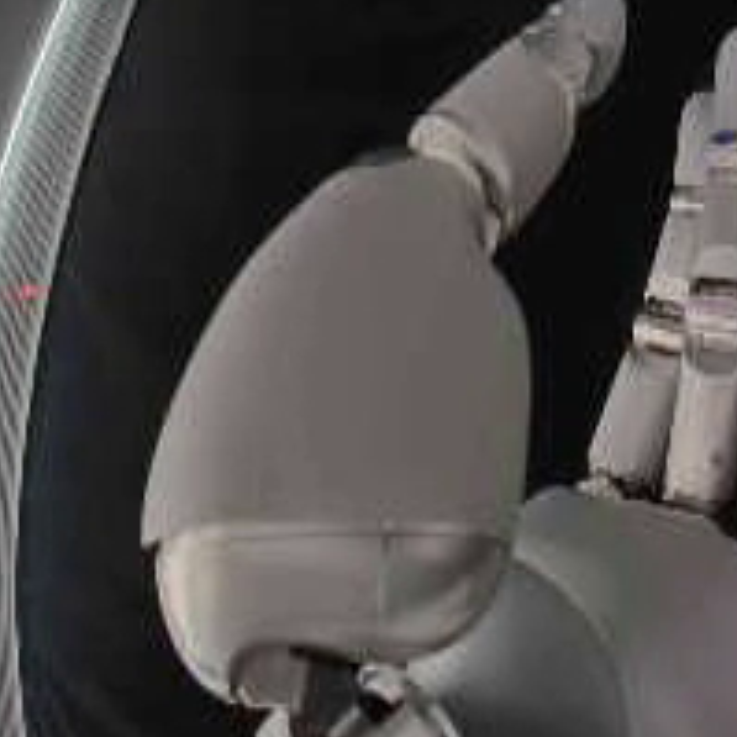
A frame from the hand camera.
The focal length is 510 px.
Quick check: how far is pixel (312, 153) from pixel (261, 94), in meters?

Around 0.240 m

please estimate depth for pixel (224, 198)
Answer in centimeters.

Around 118.5 cm

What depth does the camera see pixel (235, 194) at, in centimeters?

Around 116.5 cm

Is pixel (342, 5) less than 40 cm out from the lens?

No

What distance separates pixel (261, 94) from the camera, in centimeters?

Around 114.6 cm

